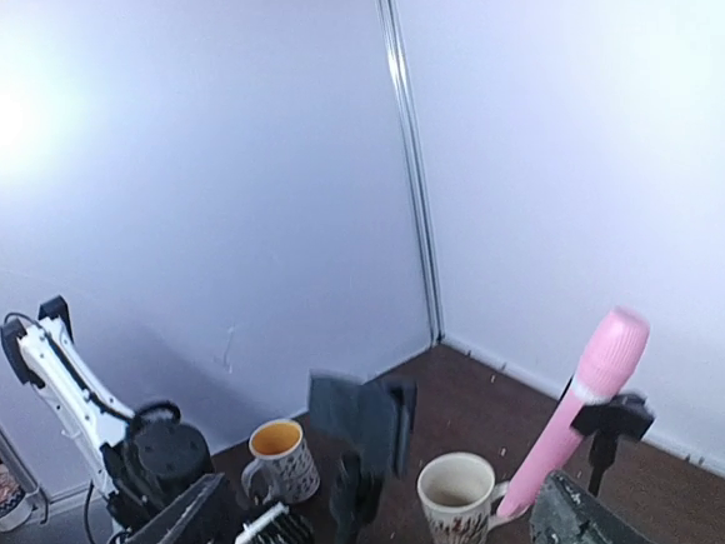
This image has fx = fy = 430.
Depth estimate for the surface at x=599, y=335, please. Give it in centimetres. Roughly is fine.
27 cm
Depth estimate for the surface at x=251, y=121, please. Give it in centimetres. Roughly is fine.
74 cm
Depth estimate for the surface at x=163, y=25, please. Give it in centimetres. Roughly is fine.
60 cm
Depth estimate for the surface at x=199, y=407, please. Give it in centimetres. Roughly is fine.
79 cm
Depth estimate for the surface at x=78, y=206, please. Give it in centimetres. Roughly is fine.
60 cm
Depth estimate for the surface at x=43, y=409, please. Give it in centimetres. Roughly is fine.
60 cm
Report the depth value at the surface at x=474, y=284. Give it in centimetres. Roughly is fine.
91 cm
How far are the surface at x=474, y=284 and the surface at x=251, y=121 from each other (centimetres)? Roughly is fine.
57 cm
